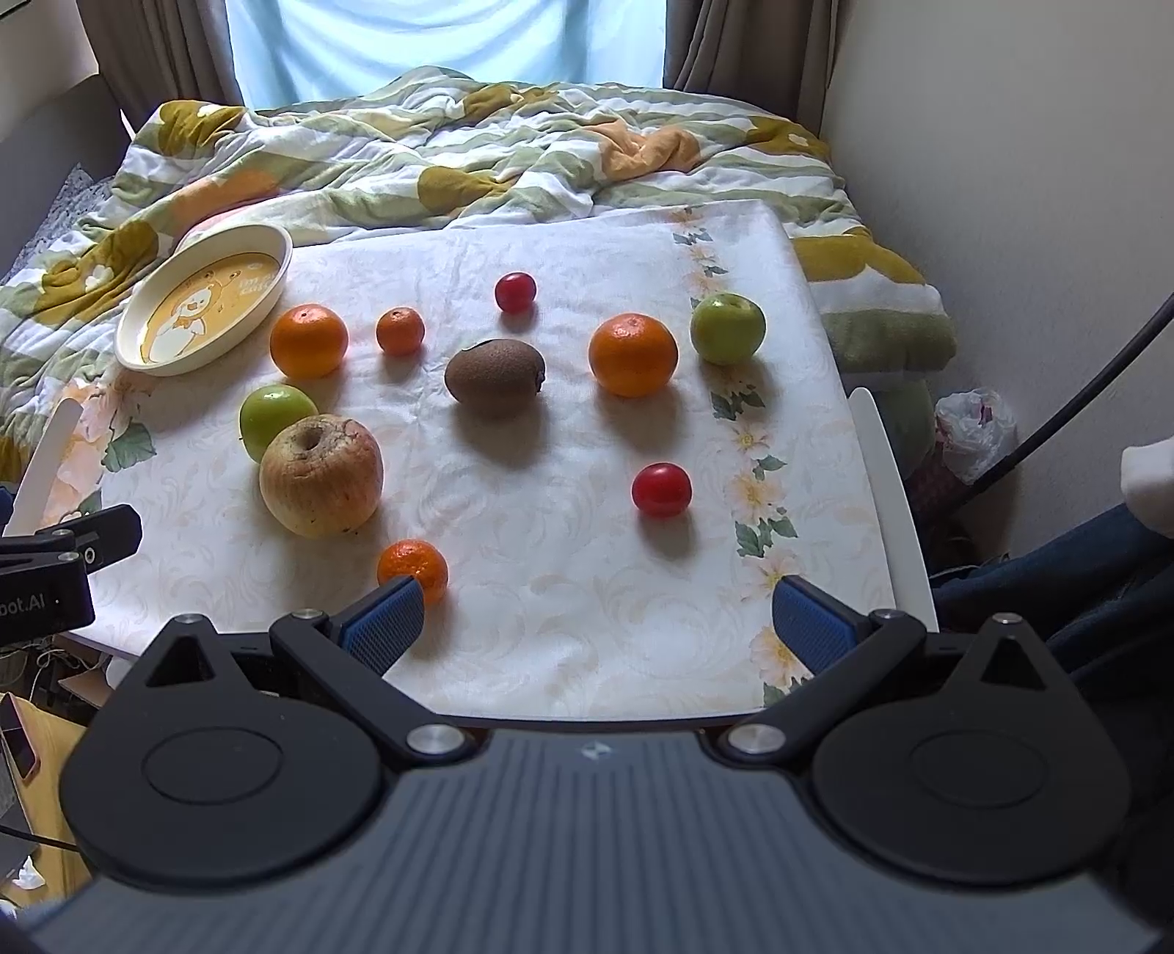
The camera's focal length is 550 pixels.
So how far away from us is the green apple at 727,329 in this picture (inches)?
I'd estimate 13.6 inches.

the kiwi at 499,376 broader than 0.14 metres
No

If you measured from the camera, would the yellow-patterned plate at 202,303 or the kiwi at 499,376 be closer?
That's the kiwi.

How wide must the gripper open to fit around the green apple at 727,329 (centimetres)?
Around 5.0 centimetres across.

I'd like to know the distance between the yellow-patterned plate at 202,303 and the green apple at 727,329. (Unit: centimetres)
My estimate is 46.2 centimetres.

